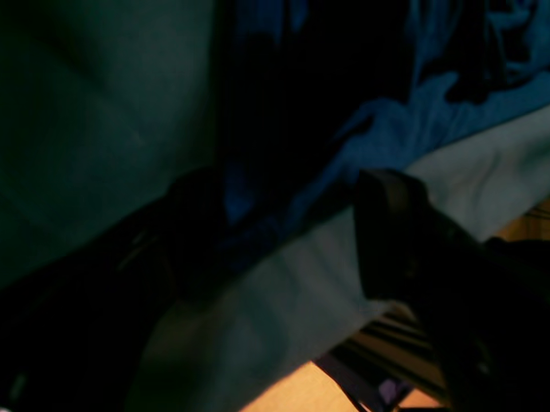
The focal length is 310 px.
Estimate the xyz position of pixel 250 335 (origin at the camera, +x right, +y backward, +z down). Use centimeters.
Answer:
(-1.0, -13.3, 5.6)

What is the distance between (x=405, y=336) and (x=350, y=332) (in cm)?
14.0

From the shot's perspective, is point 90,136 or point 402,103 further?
point 402,103

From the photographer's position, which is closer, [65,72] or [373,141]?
[65,72]

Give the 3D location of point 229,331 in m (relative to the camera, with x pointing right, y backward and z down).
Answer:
(-0.018, -0.128, 0.051)

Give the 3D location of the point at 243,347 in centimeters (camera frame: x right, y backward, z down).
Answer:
(-1.3, -13.2, 6.0)

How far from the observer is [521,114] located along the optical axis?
26.3cm

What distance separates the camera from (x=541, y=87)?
0.923ft

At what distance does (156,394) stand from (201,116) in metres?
0.10

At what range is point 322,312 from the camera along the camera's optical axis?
0.15 meters

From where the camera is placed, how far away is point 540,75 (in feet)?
0.91

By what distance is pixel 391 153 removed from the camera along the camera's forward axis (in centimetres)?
17.1

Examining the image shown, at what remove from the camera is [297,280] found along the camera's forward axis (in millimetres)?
146

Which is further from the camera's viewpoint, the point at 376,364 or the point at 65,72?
the point at 376,364

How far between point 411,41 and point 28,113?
17.0cm

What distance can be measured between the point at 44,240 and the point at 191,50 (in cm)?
7.8

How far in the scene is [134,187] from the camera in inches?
4.18

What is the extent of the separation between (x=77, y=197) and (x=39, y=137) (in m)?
0.02

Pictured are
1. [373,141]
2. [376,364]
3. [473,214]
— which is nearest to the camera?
[373,141]

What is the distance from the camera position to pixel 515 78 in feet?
0.80

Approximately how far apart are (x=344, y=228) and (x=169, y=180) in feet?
0.29

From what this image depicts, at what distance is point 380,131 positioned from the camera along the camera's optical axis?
0.537 ft

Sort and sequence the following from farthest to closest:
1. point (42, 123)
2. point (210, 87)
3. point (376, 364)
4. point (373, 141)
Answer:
point (376, 364)
point (373, 141)
point (210, 87)
point (42, 123)
